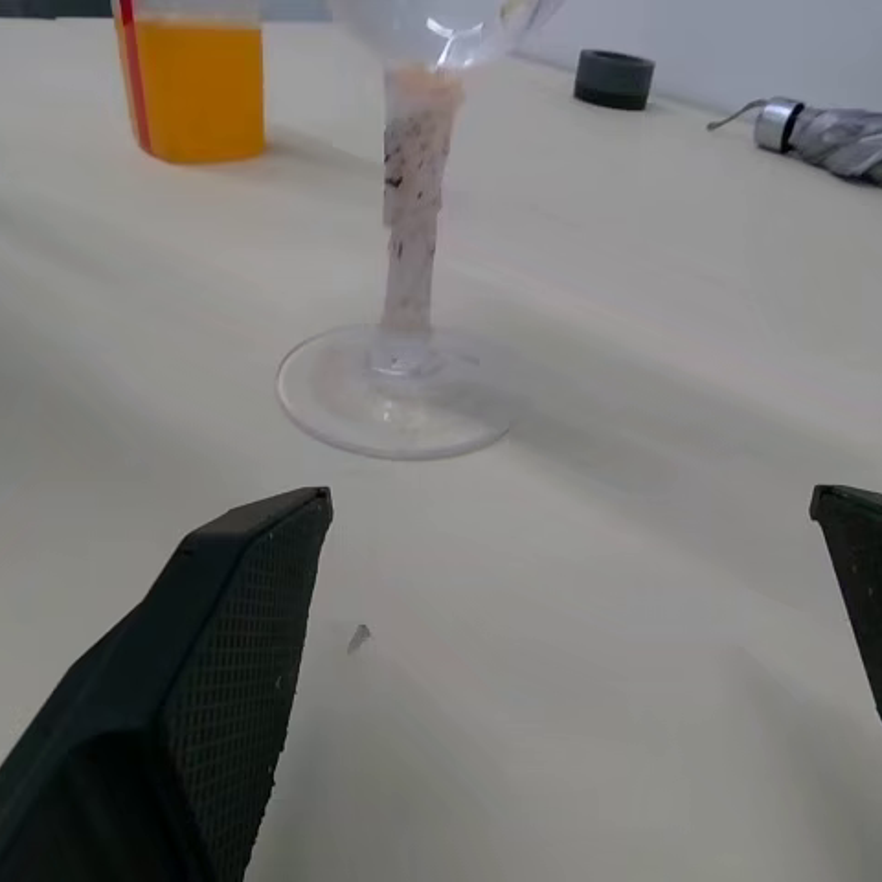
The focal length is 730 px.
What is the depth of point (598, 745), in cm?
11.7
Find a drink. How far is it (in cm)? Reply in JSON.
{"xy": [192, 72], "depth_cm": 32.5}
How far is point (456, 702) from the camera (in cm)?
12.1
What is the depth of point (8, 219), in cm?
26.3
